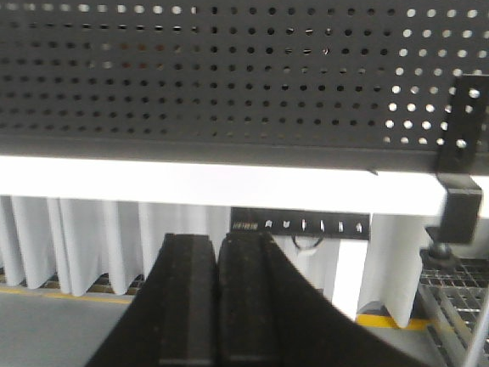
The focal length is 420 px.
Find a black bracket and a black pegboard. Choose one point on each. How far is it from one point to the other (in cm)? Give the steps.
Black bracket: at (465, 119), depth ≈ 36.9 cm
Black pegboard: at (308, 64), depth ≈ 36.1 cm
Gap in the image plane ≈ 14.5 cm
Depth gap = 36.9 - 36.1 = 0.8 cm
Distance = √(gap in the image plane² + depth gap²) = √(14.5² + 0.8²) = 14.5 cm
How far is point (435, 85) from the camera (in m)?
0.360
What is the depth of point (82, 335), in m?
1.273
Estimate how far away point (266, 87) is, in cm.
37.9
